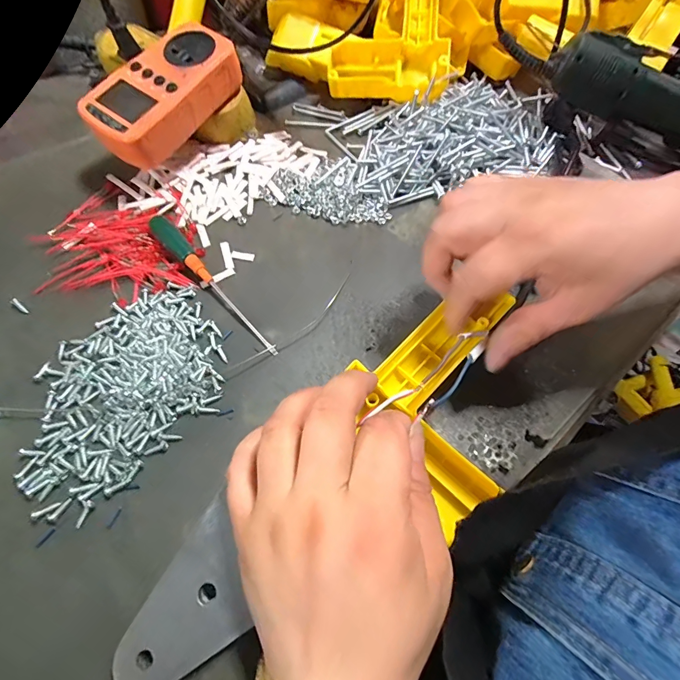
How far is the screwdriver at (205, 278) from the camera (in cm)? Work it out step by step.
Opposite edges: (149, 222), (278, 352)
Real size across the line of sight ≈ 13.5 cm
Size in the image = sqrt((278 - 149)^2 + (352 - 222)^2) = 183 px
Focal length ≈ 380 px
Distance from the camera = focal length * real size / size in the image = 380 * 13.5 / 183 = 28.0 cm
